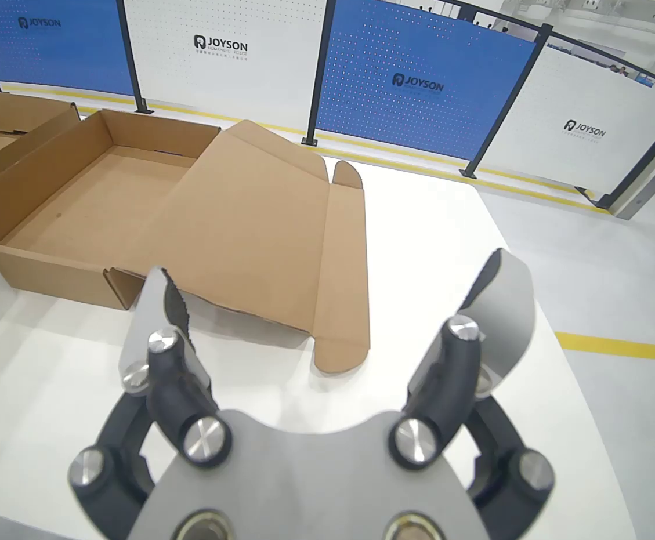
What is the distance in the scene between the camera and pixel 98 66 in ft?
6.50

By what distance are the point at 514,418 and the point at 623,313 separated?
2076 millimetres

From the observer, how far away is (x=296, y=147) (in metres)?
0.50

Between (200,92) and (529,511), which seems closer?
(529,511)

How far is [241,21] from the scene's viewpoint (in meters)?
1.77

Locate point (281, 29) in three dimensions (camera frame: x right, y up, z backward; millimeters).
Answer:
(-322, 1708, -1807)

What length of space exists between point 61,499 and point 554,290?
2.13 metres

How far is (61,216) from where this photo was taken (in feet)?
1.12

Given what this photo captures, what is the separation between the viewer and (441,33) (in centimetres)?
176.3

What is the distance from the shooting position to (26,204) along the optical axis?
0.33 meters

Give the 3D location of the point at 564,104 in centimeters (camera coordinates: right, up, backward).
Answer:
(183.2, 126.8, -201.2)

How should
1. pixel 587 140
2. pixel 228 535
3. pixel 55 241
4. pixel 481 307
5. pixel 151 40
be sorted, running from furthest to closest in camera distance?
pixel 587 140
pixel 151 40
pixel 55 241
pixel 481 307
pixel 228 535

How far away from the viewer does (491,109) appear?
2103 mm

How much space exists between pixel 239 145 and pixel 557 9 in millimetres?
3738

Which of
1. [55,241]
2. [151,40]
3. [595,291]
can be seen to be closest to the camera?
[55,241]

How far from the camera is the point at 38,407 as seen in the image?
0.705 feet

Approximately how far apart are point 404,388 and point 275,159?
39.1 centimetres

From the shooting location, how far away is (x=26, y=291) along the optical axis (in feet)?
0.90

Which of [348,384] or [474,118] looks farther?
[474,118]

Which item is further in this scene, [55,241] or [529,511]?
[55,241]

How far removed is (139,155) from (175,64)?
2.25 m

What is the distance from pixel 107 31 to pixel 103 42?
9.8 centimetres

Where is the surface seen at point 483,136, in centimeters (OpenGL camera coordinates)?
(131.4, 111.9, -226.7)
